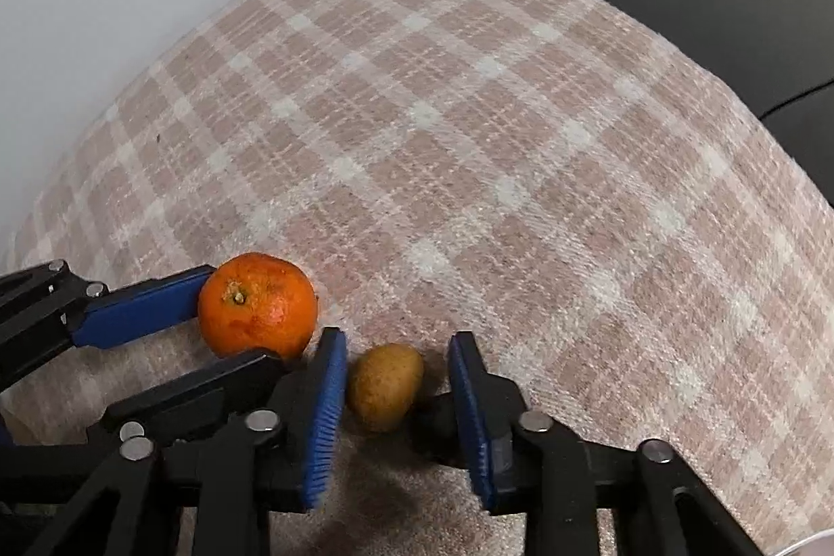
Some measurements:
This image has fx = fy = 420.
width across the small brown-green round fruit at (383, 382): 0.8 inches.
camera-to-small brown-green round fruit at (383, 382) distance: 4.4 inches.
